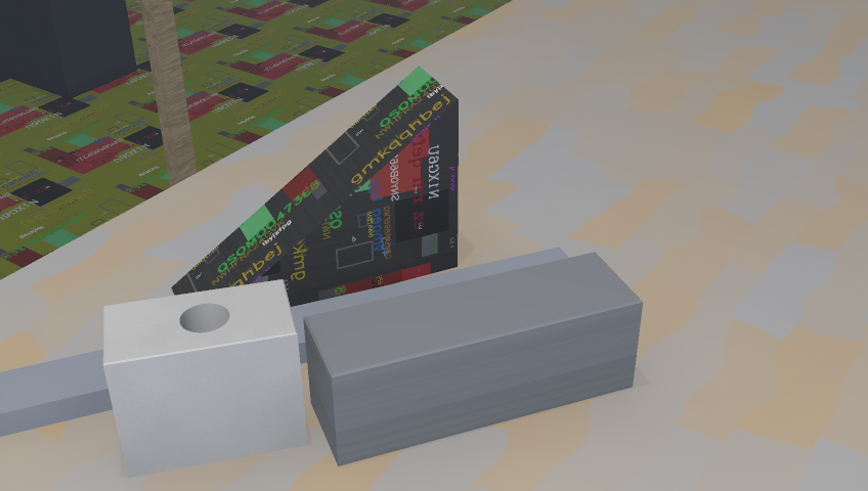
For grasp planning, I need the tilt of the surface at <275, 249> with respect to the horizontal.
34°
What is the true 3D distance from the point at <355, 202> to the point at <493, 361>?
10.4cm
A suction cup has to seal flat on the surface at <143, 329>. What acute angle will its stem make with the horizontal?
90°
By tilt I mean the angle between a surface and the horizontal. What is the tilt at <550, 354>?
90°
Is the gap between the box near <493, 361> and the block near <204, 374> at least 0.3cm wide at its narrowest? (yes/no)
yes
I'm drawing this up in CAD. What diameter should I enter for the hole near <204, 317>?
1.7cm
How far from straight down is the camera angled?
58°
